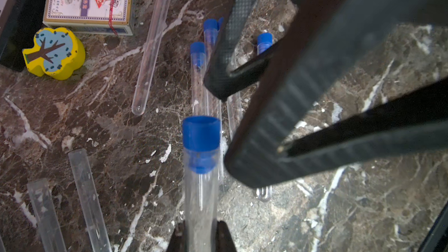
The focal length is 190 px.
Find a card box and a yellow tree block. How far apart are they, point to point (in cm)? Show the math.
Card box: at (89, 0), depth: about 19.7 cm
Yellow tree block: at (54, 52), depth: about 19.3 cm
Gap in the image plane: about 6.2 cm
Depth gap = 19.7 - 19.3 = 0.4 cm
Total distance = sqrt(gap in the image plane^2 + depth gap^2) = sqrt(6.2^2 + 0.4^2) = 6.2 cm
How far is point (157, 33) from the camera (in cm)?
21.1
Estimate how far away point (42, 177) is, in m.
0.192
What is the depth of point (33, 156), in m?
0.195
